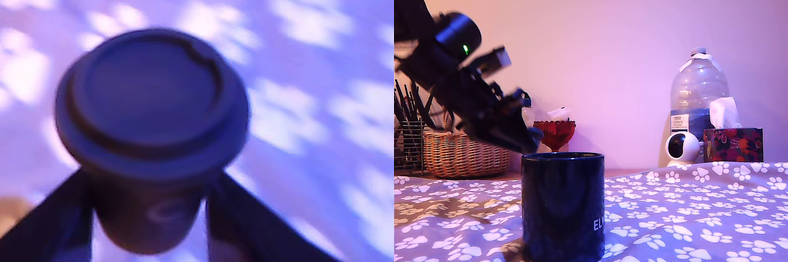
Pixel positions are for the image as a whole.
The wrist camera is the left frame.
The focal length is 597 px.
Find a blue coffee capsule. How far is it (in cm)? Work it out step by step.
Location: (150, 128)
Edge pixels: (84, 169), (246, 93)
Size in pixels = √((246 − 84)² + (169 − 93)²) = 179 px
Real size ≈ 3.1 cm
Distance = focal length × real size ÷ size in pixels = 597 × 3.1 ÷ 179 = 10.3 cm
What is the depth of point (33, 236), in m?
0.096
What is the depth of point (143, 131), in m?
0.099
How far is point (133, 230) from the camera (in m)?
0.116
